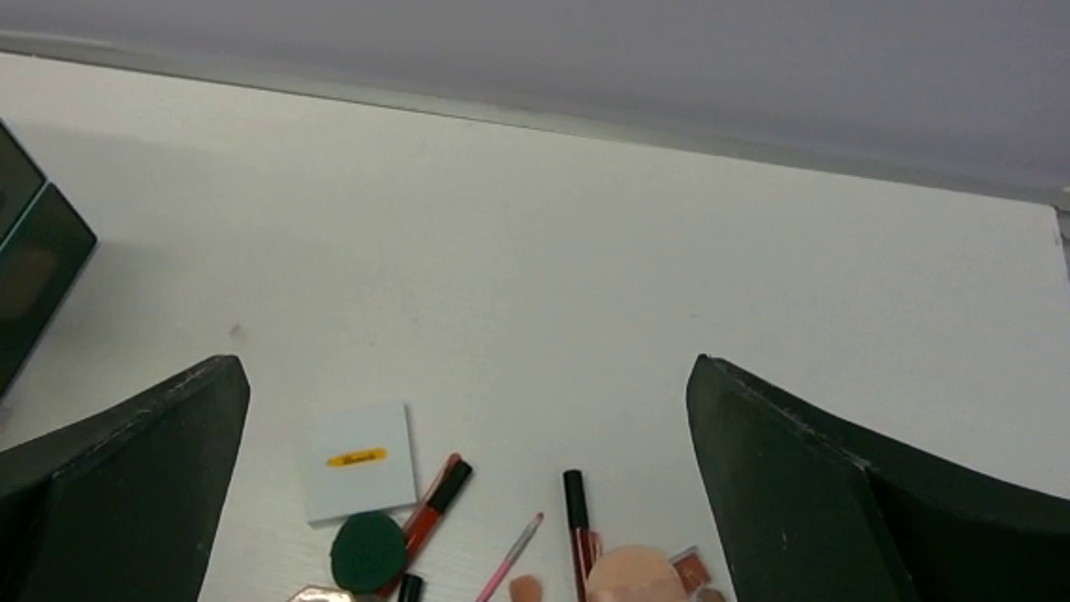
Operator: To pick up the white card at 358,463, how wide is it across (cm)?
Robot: About 7.3 cm across.
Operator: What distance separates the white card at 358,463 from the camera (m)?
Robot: 0.506 m.
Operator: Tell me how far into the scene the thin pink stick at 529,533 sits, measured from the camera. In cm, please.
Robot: It's about 48.1 cm away.
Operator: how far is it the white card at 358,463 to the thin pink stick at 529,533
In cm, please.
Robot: ~12.3 cm
